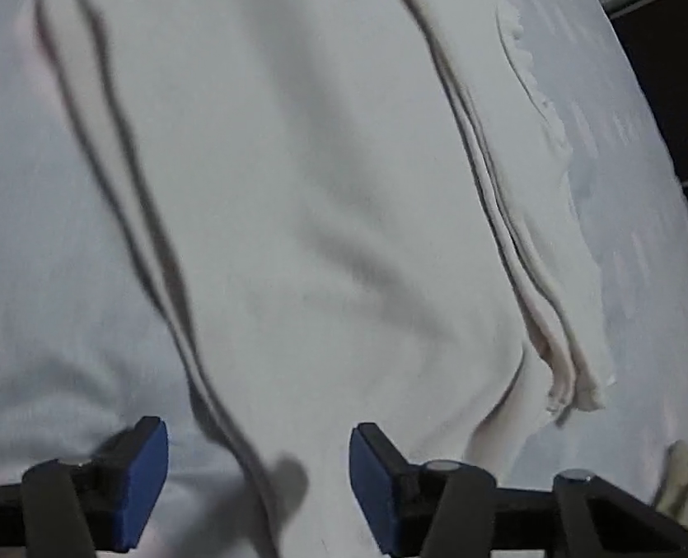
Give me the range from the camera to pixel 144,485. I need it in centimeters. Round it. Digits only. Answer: 10
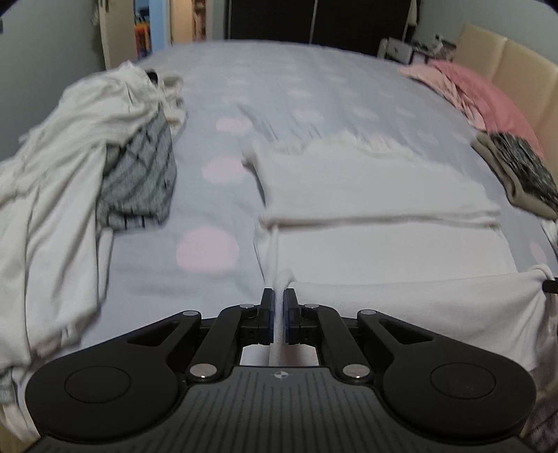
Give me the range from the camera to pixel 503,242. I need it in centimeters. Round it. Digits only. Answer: 36
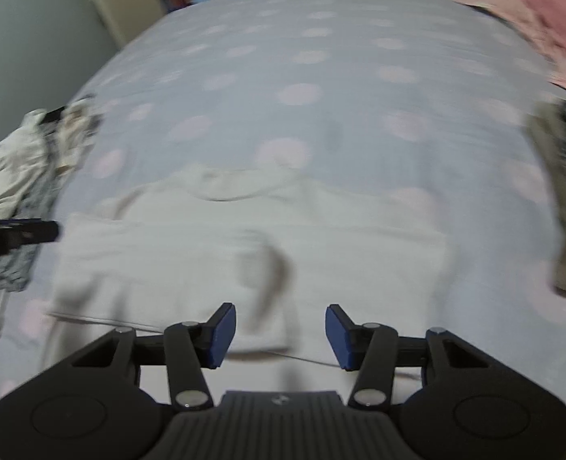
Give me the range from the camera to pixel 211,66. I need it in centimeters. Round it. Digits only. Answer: 61
